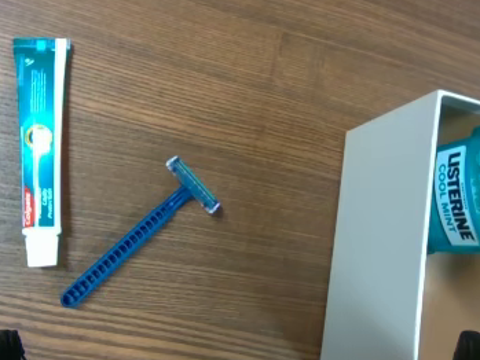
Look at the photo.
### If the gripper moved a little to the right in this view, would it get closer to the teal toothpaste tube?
no

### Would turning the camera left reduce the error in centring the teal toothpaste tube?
yes

